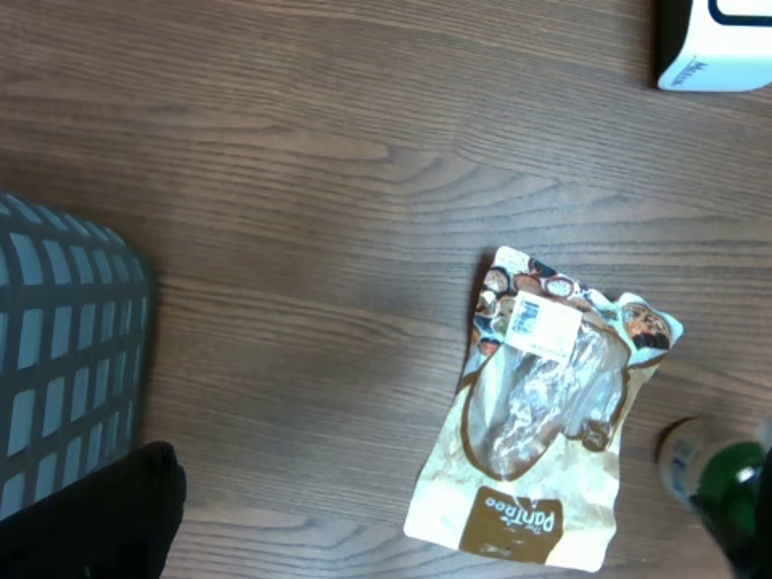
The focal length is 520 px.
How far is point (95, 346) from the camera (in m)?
0.277
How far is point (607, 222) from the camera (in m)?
0.401
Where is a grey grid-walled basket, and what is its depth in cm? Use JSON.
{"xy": [42, 288], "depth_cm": 22.2}
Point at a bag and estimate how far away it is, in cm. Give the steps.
Position in the image: (517, 488)
Endpoints: (459, 391), (617, 444)
Apparent size = √((617 - 459)² + (444 - 391)²) = 167 px
Real size ≈ 12.8 cm
Distance from the camera = focal length · real size / apparent size = 520 · 12.8 / 167 = 39.9 cm
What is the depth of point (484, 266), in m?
0.395
